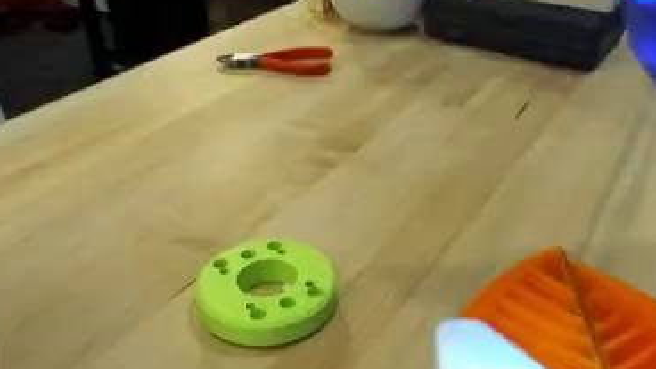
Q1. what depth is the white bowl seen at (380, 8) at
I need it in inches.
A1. Somewhere near 32.5 in.

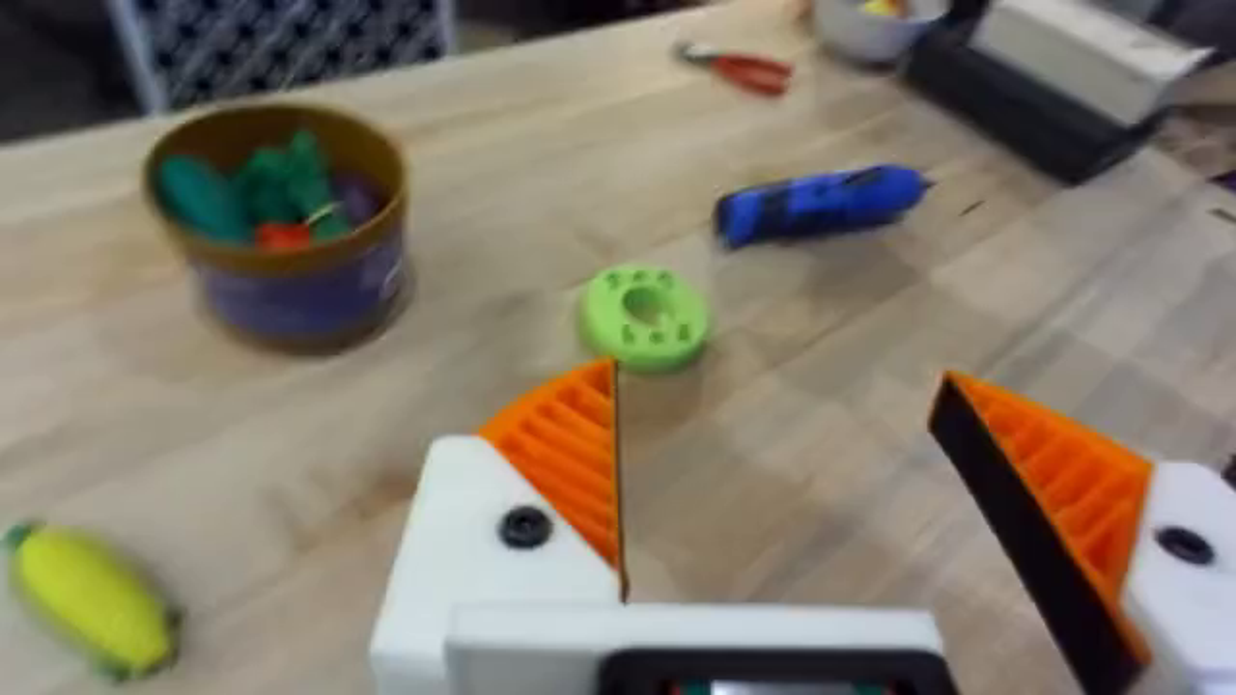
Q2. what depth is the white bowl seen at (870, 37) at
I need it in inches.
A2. Somewhere near 31.3 in.

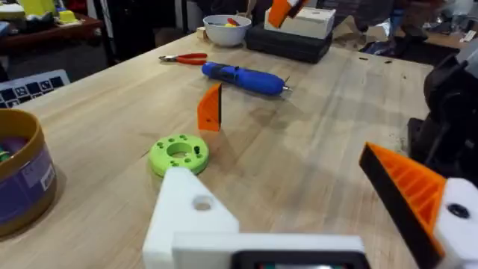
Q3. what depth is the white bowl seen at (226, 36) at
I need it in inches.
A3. Somewhere near 32.5 in.

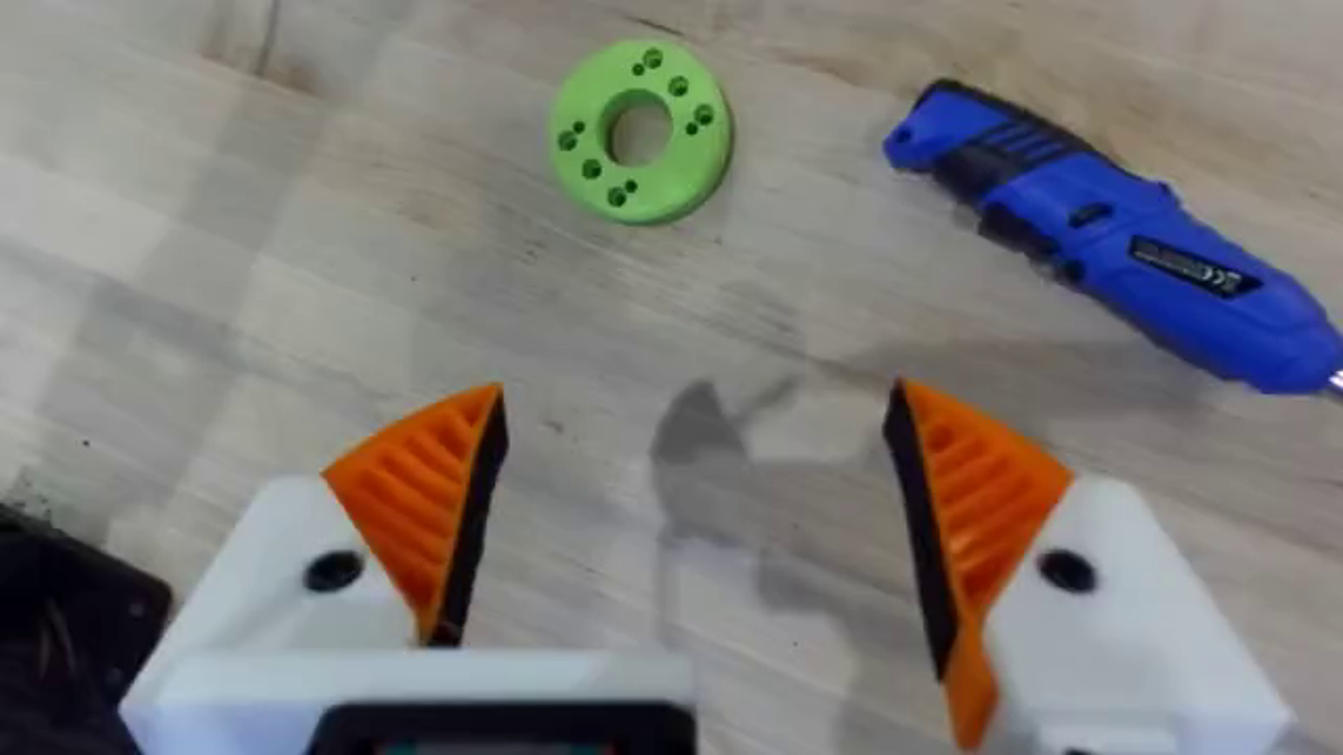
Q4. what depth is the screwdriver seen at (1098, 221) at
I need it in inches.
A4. Somewhere near 12.4 in.

